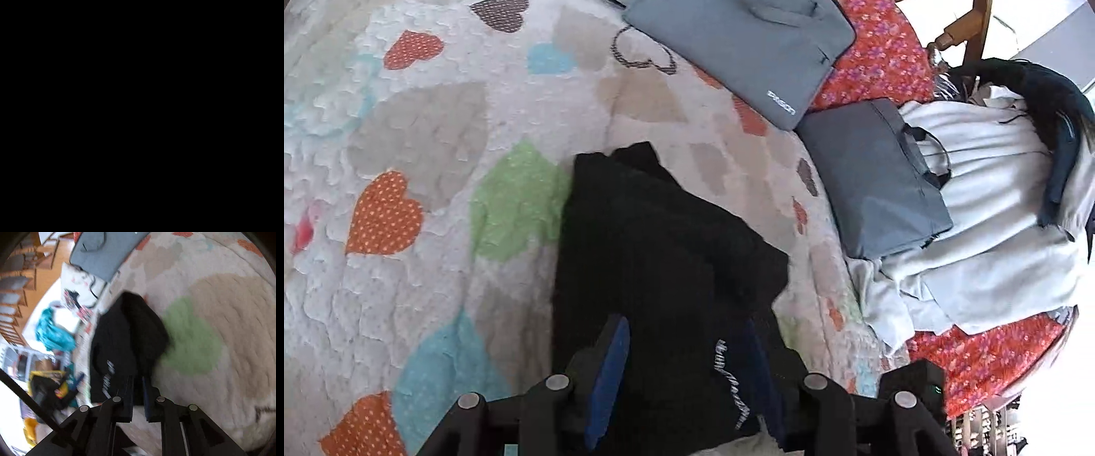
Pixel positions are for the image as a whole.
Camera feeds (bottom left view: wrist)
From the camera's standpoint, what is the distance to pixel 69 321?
0.732 m

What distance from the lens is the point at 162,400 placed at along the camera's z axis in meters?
0.072

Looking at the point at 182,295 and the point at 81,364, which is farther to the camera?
the point at 81,364

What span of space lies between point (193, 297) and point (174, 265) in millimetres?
84

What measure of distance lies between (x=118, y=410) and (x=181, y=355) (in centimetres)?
7.7

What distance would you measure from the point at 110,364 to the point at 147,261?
0.244m

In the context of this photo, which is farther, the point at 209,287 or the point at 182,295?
the point at 182,295

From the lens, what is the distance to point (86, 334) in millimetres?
652

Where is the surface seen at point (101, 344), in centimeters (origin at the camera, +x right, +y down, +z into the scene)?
(-5.9, -1.0, 17.4)

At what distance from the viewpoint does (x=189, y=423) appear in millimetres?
52

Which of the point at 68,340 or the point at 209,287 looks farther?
the point at 68,340

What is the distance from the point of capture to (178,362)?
0.102 meters

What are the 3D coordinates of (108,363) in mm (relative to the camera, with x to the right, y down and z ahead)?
(-42, 20, 158)

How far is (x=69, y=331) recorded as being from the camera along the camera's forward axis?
765mm

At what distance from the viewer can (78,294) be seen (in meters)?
0.476

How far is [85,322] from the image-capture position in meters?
0.654

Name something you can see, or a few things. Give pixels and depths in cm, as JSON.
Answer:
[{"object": "teal cloth", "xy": [51, 333], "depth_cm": 66.5}, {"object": "green heart", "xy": [188, 339], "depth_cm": 9.6}, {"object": "printed pillow", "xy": [78, 289], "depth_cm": 45.2}]

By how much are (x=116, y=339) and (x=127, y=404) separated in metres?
0.095
